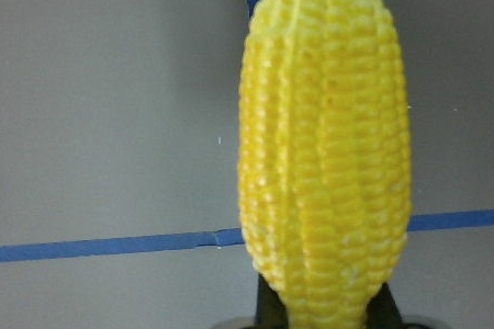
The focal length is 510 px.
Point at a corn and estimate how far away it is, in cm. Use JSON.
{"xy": [324, 166], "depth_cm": 11.8}
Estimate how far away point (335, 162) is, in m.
0.118
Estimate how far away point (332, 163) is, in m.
0.118
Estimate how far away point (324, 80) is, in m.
0.116
